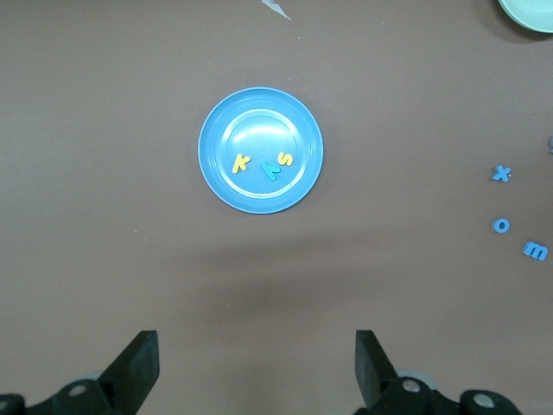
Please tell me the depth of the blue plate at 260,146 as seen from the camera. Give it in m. 0.547 m
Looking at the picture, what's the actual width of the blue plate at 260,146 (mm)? 198 mm
